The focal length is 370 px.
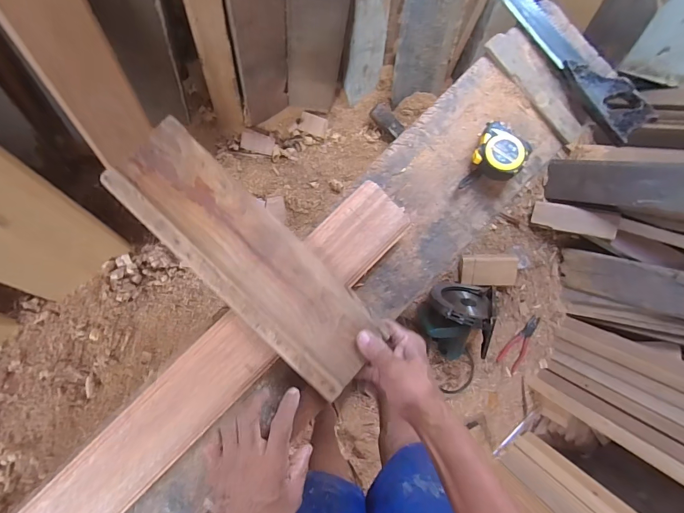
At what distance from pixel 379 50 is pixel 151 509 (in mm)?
957

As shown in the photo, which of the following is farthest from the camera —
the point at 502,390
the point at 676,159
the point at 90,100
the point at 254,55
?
the point at 502,390

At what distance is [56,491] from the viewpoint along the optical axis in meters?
0.43

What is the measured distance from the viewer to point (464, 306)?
105.5 centimetres

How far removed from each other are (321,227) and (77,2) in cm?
43.6

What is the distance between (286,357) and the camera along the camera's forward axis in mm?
453

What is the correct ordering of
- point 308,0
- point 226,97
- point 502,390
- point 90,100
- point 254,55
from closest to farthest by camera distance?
point 90,100 → point 308,0 → point 254,55 → point 226,97 → point 502,390

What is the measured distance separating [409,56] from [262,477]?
35.99 inches

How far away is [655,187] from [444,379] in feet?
2.46

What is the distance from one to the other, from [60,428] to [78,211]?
1.443ft

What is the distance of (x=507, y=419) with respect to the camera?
1193mm

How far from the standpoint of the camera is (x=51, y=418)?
744mm

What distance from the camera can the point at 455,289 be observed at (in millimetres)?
1083

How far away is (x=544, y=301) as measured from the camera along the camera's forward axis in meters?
1.19

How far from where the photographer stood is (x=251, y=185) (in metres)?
0.92

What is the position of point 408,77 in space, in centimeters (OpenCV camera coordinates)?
(16.9, -45.4, 93.5)

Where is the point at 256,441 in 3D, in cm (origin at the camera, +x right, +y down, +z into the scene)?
(-9.5, 20.5, 41.1)

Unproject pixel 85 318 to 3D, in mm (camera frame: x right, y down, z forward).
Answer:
(-557, 135, 803)

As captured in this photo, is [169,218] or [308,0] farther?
[308,0]

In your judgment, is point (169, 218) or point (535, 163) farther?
point (535, 163)

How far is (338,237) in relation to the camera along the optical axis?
1.595 feet

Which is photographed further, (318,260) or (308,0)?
(308,0)

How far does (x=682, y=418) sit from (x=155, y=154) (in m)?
1.28
